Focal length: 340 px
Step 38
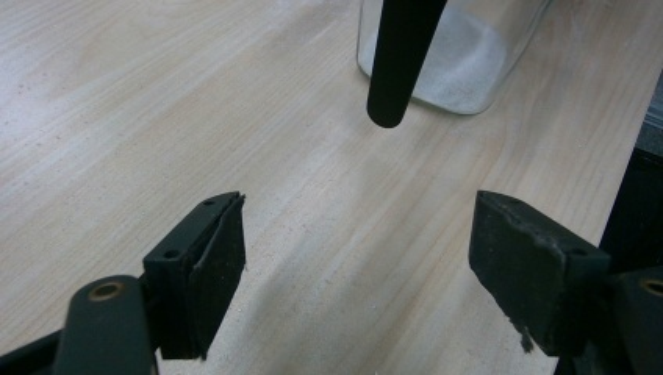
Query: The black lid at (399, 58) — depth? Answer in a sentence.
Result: The camera is 11.3 cm from the black lid at (399, 58).
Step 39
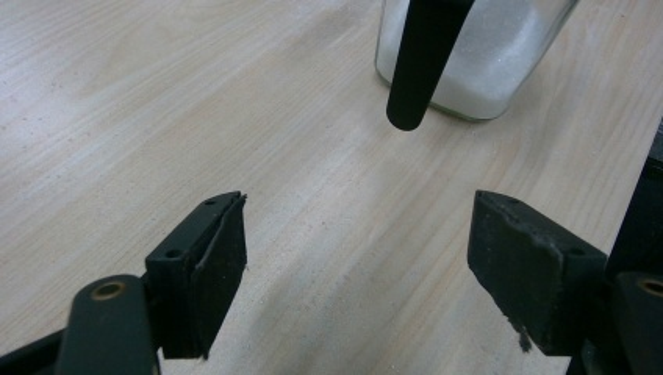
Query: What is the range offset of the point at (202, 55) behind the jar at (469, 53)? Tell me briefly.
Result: Roughly 4.0 cm farther from the camera.
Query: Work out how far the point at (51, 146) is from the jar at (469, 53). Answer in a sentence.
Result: I get 19.8 cm.
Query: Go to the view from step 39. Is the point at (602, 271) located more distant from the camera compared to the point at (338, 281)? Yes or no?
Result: No.
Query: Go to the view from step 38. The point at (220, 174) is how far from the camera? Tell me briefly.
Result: 14.8 cm or so.
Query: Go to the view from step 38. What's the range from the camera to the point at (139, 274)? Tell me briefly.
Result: Approximately 12.5 cm.
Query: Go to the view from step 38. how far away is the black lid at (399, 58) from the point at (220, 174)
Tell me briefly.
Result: Close to 8.7 cm.
